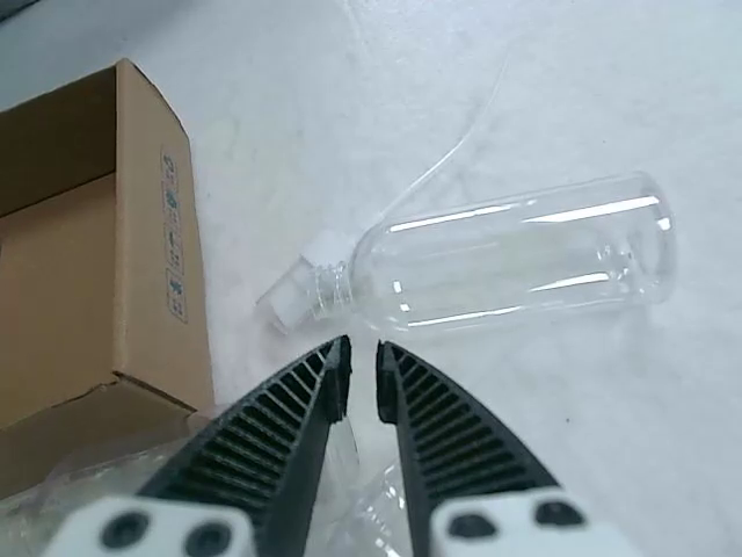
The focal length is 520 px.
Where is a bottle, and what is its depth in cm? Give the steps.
Location: (577, 246)
Edge pixels: (276, 287), (673, 234)
Size in the image = sqrt((673 - 276)^2 + (287 - 234)^2) = 401 px
Physical size ≈ 15.0 cm
Depth = focal length * physical size / size in the image = 520 * 15.0 / 401 = 19.5 cm
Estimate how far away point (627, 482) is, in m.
0.159
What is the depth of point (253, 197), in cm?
24.3
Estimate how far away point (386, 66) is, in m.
0.266
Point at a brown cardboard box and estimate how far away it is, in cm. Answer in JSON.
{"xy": [71, 339], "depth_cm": 22.5}
